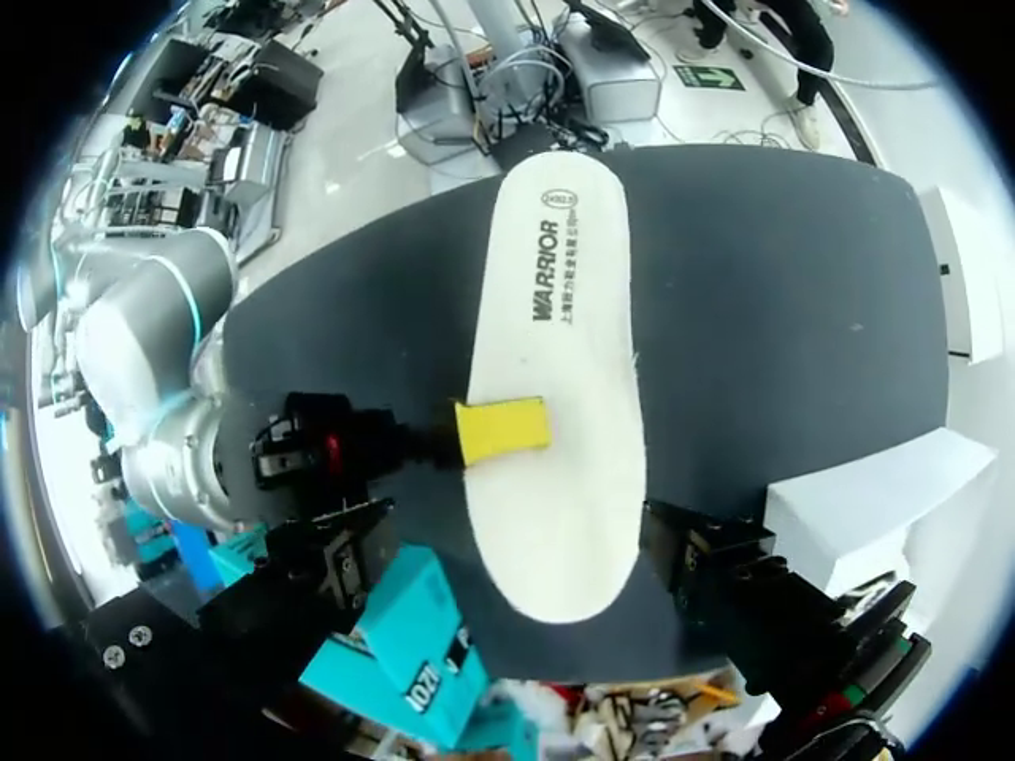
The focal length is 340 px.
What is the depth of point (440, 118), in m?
0.695
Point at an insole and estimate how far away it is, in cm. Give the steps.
Pixel: (555, 511)
Opposite edges: (470, 387), (636, 387)
Size in pixels = 636 − 470 = 166 px
Real size ≈ 7.4 cm
Distance from the camera = focal length × real size ÷ size in pixels = 340 × 7.4 ÷ 166 = 15.2 cm
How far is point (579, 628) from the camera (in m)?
0.345
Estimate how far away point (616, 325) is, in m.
0.142
